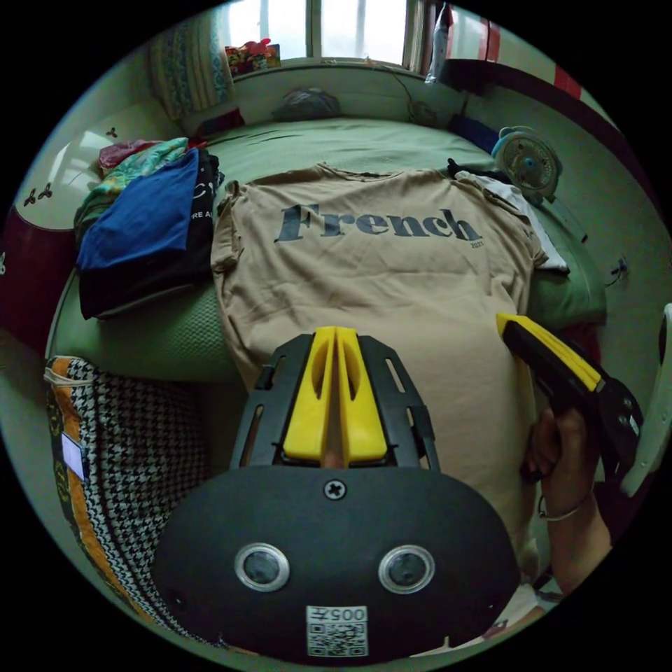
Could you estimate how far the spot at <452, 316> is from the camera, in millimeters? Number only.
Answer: 219
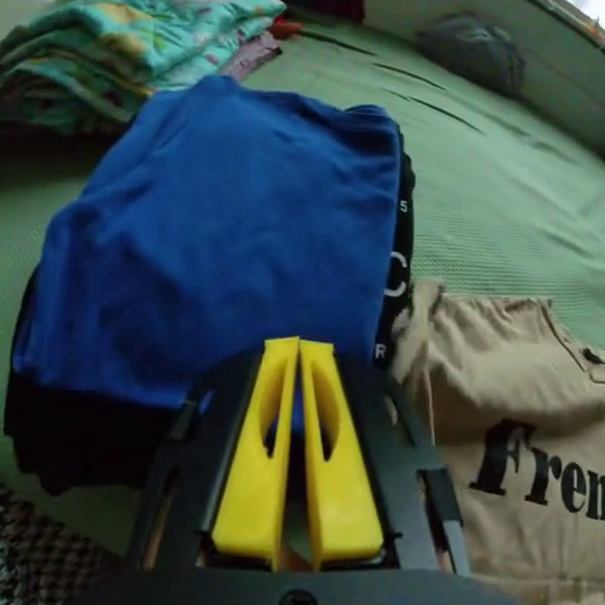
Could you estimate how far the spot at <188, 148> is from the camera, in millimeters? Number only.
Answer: 206
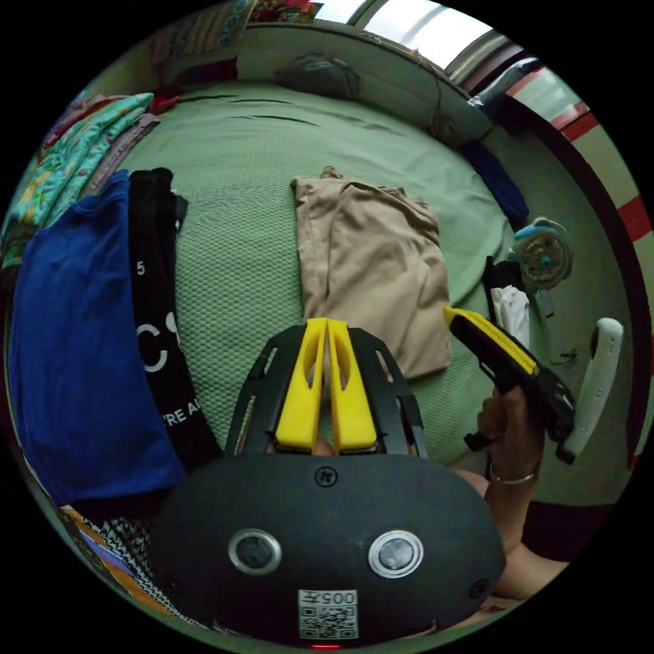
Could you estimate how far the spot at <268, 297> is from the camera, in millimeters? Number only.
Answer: 214
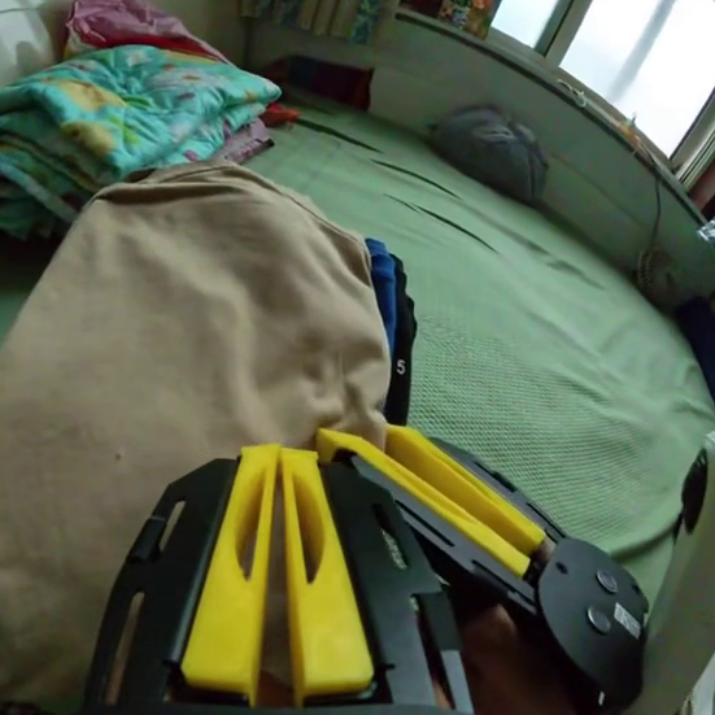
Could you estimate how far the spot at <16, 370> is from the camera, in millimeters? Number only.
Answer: 114
